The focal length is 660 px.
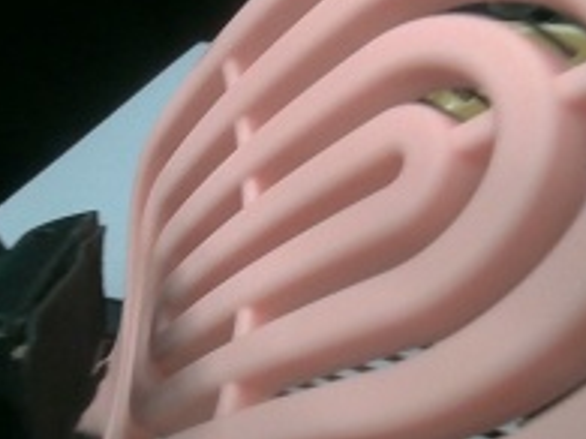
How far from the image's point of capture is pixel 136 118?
57.5 centimetres

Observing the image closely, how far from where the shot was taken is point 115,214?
475 millimetres

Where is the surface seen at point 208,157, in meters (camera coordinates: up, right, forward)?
(0.009, -0.013, 0.100)

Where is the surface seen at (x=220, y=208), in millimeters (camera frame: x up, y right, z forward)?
(2, -11, 94)

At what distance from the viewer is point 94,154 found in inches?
21.76

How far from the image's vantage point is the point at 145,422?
9.2cm

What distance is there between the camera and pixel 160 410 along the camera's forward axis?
89 millimetres

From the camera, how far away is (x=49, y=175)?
1.817 ft

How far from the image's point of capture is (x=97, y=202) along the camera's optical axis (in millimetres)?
495

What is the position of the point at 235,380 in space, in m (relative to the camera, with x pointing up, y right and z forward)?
(-0.021, -0.008, 0.084)

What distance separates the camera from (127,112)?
58.8cm

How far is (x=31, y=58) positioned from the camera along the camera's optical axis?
1106mm
